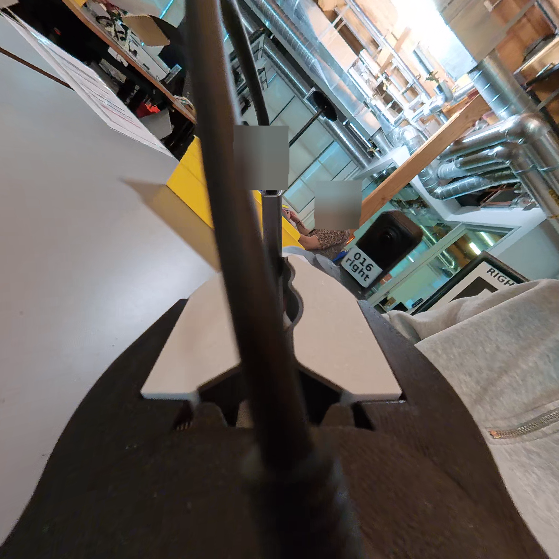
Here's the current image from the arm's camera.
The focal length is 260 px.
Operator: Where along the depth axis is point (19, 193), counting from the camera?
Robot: roughly 7.7 inches
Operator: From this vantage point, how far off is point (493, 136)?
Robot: roughly 85.5 inches
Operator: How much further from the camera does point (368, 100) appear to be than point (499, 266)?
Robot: roughly 130.6 inches
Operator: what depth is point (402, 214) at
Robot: roughly 9.6 inches
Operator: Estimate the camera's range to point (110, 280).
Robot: roughly 8.1 inches
